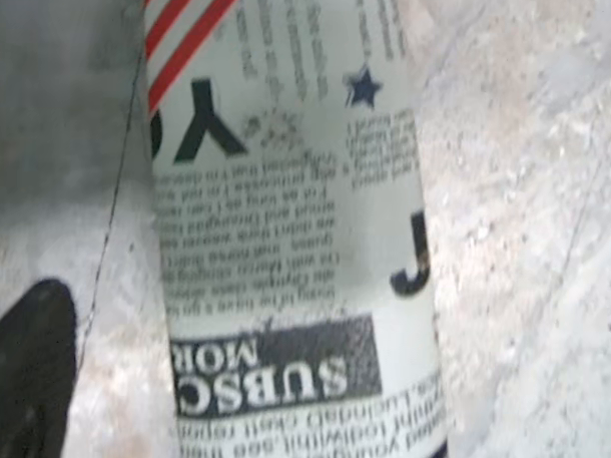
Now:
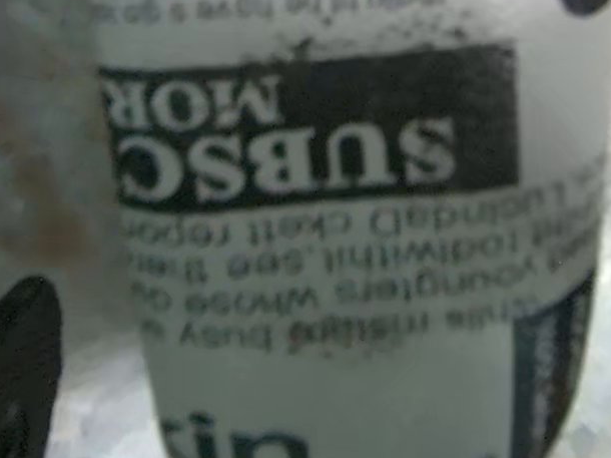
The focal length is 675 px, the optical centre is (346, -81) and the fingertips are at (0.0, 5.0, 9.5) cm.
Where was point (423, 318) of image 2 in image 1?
out of view
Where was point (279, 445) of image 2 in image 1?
out of view
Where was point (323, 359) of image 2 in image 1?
out of view
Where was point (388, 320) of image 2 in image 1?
out of view
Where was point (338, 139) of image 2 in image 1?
[288, 372]
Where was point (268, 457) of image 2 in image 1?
out of view
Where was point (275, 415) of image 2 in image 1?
out of view
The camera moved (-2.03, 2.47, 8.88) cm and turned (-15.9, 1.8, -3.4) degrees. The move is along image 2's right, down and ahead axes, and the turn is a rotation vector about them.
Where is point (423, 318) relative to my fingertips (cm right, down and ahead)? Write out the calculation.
In image 1: out of view, so can't triangulate
Estimated depth ≈ 7.6 cm
Right of the camera ≈ 0.9 cm
Down from the camera ≈ 4.2 cm
Offset = (right, down, depth) - fingertips = (0.9, 4.2, 7.6) - (0.0, 5.0, 9.5) = (0.9, -0.8, -1.9) cm
Between the fingers? maybe
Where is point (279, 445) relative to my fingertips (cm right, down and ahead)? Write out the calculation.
In image 1: out of view, so can't triangulate
Estimated depth ≈ 7.9 cm
Right of the camera ≈ -0.8 cm
Down from the camera ≈ 5.8 cm
Offset = (right, down, depth) - fingertips = (-0.8, 5.8, 7.9) - (0.0, 5.0, 9.5) = (-0.8, 0.8, -1.6) cm
Between the fingers? yes
